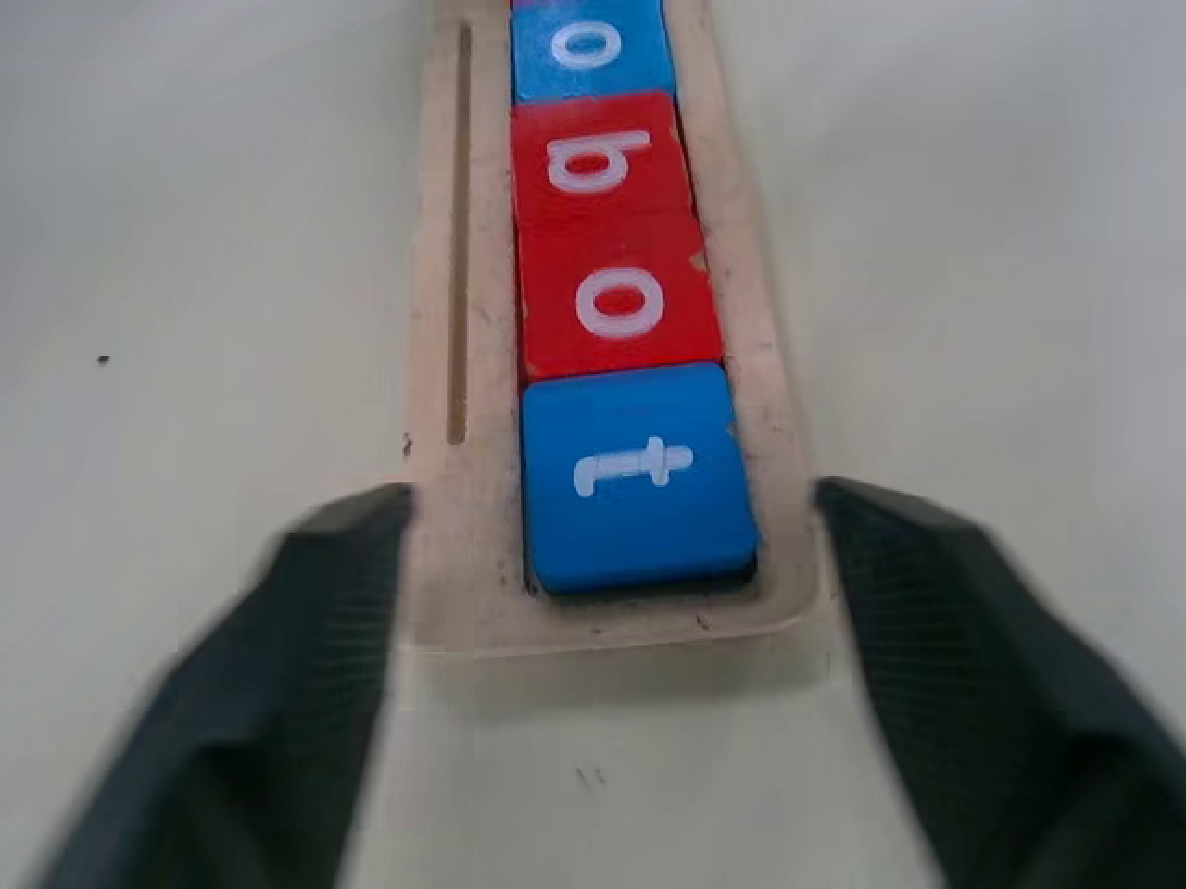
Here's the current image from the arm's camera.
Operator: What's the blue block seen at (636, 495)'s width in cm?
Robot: 3.0 centimeters
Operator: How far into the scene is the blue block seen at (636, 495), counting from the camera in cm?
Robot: 10.0 centimeters
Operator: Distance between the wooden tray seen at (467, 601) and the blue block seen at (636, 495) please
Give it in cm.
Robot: 2.8 centimeters
